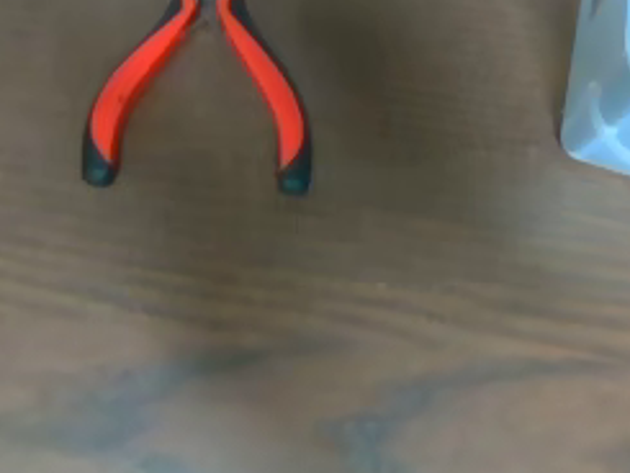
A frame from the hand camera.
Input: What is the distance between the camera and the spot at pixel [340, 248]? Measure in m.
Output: 0.312 m
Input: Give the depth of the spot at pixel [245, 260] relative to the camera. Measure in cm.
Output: 30.9 cm
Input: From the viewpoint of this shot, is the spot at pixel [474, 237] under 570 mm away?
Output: yes
